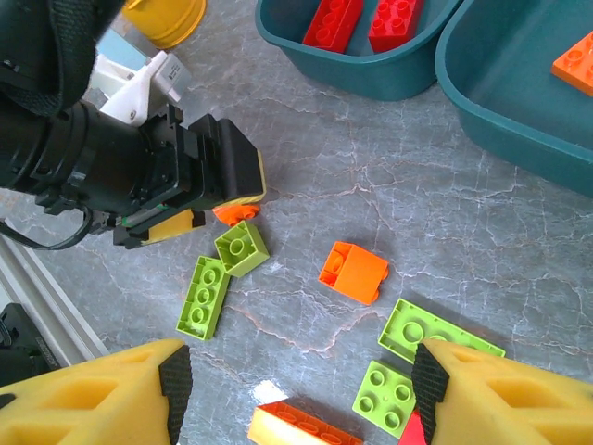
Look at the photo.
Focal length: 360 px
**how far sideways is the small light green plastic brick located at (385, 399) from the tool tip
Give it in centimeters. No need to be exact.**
Right by 5 cm

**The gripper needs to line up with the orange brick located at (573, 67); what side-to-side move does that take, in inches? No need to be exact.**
Right by 7 in

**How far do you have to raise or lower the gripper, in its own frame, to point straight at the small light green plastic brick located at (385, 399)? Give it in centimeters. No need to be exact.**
Down by 11 cm

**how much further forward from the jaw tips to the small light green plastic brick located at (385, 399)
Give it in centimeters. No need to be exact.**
7 cm

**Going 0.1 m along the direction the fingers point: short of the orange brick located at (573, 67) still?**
Yes

